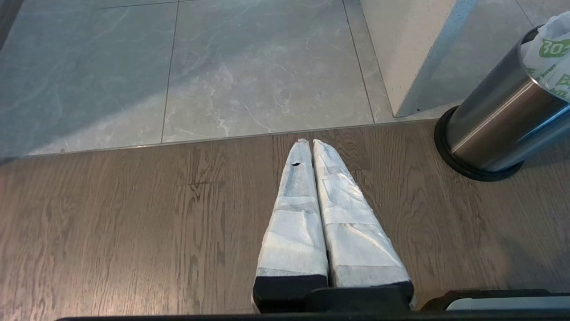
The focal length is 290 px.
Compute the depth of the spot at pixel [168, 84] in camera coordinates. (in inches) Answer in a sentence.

In this image, the depth of the spot at pixel [168, 84] is roughly 36 in.

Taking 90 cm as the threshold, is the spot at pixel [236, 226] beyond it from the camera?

no

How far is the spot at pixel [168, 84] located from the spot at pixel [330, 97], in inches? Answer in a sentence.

The spot at pixel [168, 84] and the spot at pixel [330, 97] are 20 in apart.

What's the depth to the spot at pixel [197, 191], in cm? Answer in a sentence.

The spot at pixel [197, 191] lies at roughly 75 cm from the camera.

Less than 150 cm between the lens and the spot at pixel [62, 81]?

yes

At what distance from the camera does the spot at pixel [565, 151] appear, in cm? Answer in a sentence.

Seen from the camera, the spot at pixel [565, 151] lies at a depth of 77 cm.

